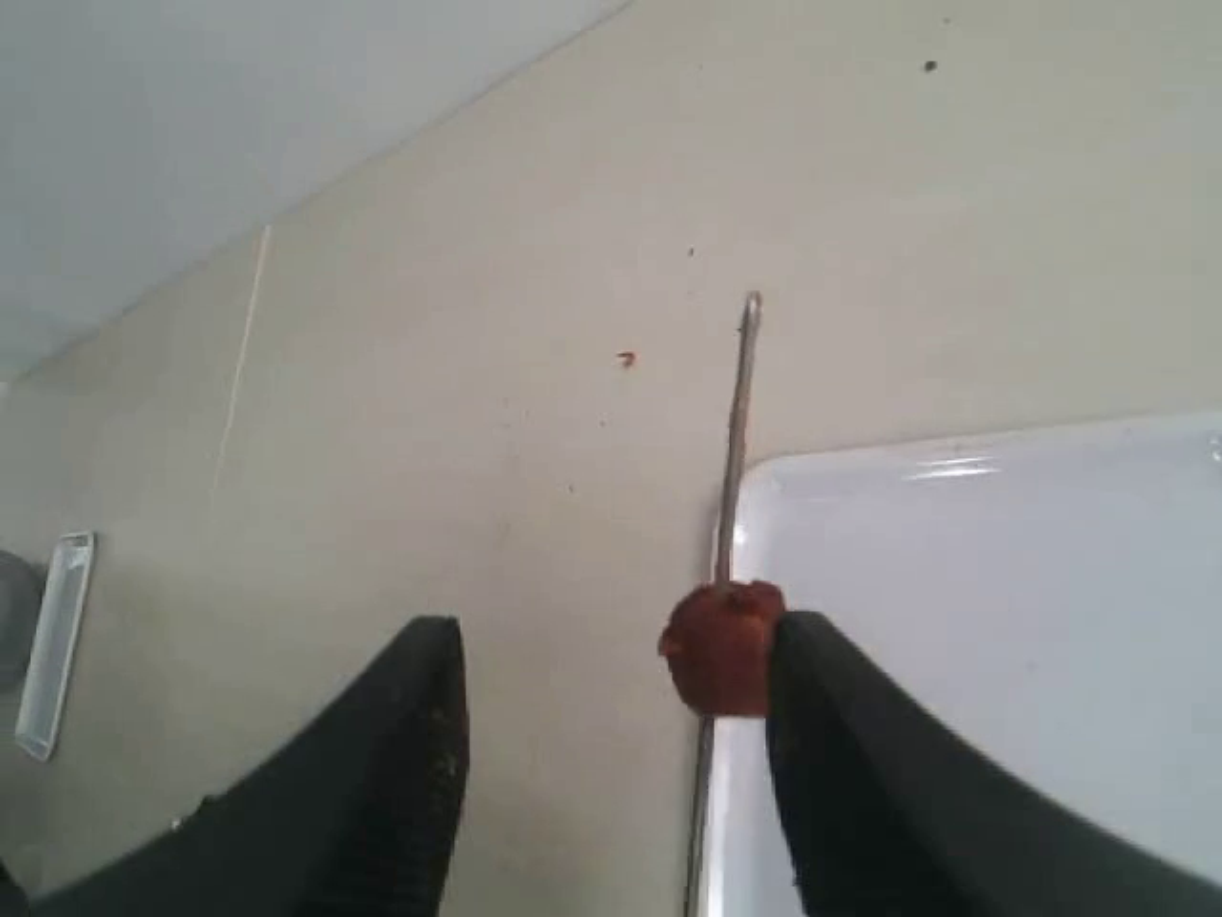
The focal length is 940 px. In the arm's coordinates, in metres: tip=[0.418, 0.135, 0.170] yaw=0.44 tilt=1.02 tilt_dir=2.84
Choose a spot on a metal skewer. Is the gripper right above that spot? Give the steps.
Metal skewer: at (749, 333)
Going straight down, the gripper lands at: (1180, 688)
Error right in the image ≈ -0.145 m
Error up in the image ≈ 0.137 m
Image right, in the arm's axes = (cos(yaw), sin(yaw)) = (cos(0.44), sin(0.44)) = (0.905, 0.426)
Image up, in the arm's axes = (-sin(yaw), cos(yaw)) = (-0.426, 0.905)
Move = error right × image right + error up × image up = -0.145 × (0.905, 0.426) + 0.137 × (-0.426, 0.905) = (-0.190, 0.062) m
Goal = tip + move = (0.418, 0.135) + (-0.190, 0.062) = (0.228, 0.197) m
Length of the move = √((-0.190)² + 0.062²) = 0.200 m
Lined up (within 0.02 m)? 0.200 ≥ 0.02, so no
